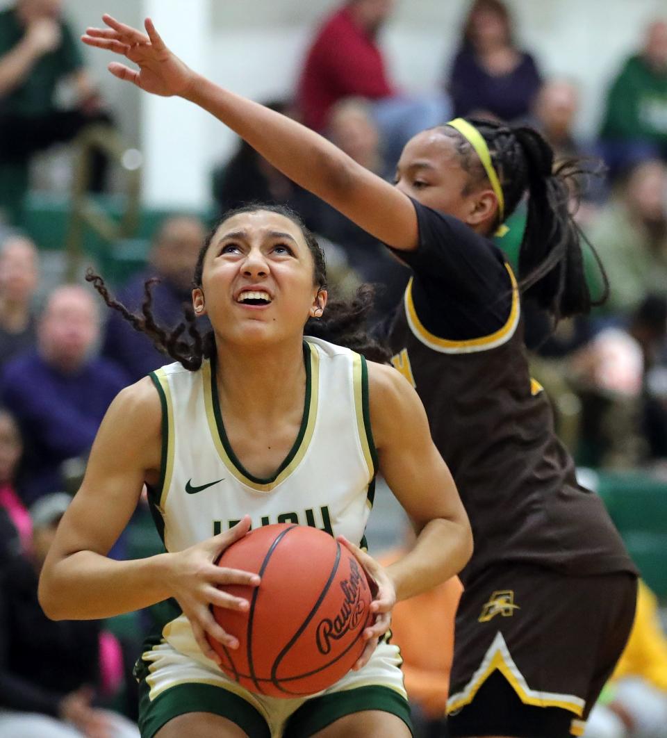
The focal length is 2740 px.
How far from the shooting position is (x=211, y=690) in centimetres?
579

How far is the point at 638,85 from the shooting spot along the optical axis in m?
20.5

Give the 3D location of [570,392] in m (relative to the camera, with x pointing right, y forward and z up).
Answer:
(1.30, 15.05, -0.13)

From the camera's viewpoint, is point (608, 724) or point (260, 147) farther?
point (608, 724)

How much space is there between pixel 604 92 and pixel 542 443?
47.8ft

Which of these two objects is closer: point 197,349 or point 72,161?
point 197,349

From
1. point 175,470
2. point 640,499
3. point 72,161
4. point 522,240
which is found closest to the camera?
point 175,470

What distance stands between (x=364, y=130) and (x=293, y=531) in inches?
436

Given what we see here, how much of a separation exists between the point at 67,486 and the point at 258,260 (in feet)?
20.7

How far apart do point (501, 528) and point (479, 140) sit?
1129 millimetres

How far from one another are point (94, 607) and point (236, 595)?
0.53 meters

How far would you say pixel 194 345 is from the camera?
20.7ft

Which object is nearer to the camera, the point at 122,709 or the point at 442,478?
the point at 442,478

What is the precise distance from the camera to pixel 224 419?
6066 mm

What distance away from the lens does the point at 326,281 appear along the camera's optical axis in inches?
253

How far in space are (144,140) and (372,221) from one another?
1249 cm

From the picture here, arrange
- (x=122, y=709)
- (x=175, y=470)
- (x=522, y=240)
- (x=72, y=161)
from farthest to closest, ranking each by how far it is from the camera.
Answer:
(x=72, y=161)
(x=122, y=709)
(x=522, y=240)
(x=175, y=470)

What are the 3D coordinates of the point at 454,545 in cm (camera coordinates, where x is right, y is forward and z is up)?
(26, 602, -39)

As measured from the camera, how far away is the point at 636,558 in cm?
1452

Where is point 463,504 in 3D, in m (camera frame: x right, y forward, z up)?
(0.32, 6.72, -0.33)

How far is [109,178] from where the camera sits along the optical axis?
18969 millimetres

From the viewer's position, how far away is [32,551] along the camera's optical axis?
11.2 meters

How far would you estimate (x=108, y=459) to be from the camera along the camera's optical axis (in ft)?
19.1
